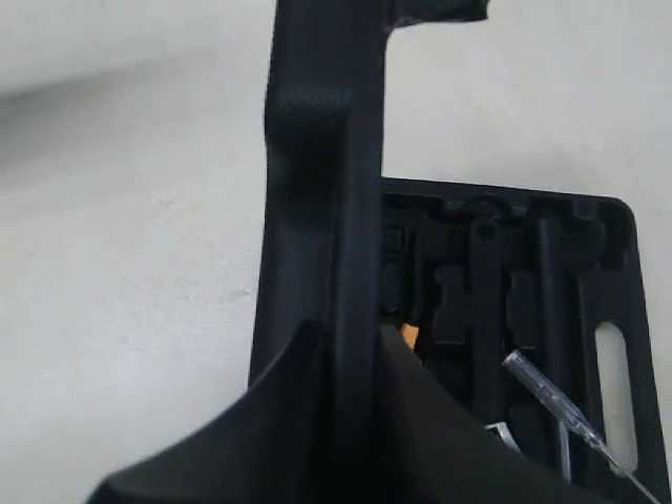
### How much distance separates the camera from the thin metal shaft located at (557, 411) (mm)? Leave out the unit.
322

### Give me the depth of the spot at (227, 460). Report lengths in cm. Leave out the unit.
6.2

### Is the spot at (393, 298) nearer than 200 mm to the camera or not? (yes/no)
No.

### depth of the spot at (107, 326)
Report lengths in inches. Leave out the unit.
14.4

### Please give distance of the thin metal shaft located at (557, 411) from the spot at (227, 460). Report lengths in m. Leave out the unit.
0.312

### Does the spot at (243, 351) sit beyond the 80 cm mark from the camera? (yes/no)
No.

